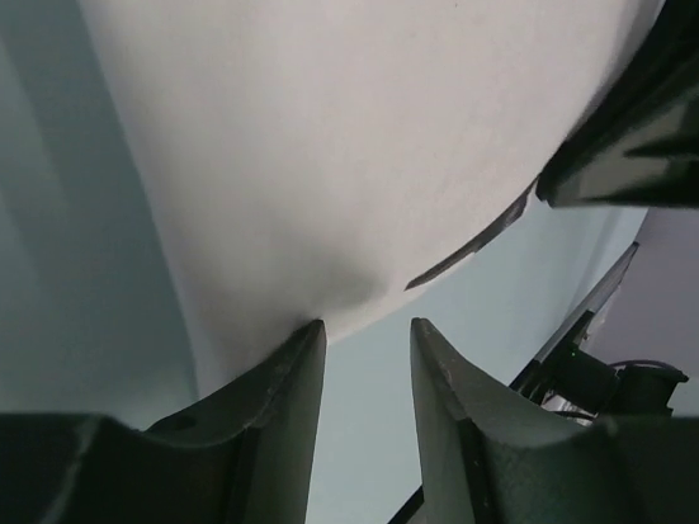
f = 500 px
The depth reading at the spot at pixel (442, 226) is 17.1 centimetres.
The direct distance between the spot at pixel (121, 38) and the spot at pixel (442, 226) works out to 12.0 centimetres.
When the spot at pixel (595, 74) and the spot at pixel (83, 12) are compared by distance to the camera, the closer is the spot at pixel (83, 12).
